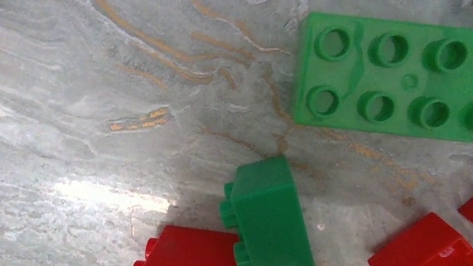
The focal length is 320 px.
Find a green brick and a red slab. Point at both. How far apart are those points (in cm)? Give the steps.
Green brick: at (371, 74), depth ≈ 9.4 cm
Red slab: at (190, 260), depth ≈ 11.3 cm
Offset across the image ≈ 8.1 cm
Depth offset = 11.3 - 9.4 = 1.9 cm
Straight-line distance = sqrt(offset across the image^2 + depth offset^2) = sqrt(8.1^2 + 1.9^2) = 8.3 cm
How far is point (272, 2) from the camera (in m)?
0.105
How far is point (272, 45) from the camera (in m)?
0.109
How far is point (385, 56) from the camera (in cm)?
9.3
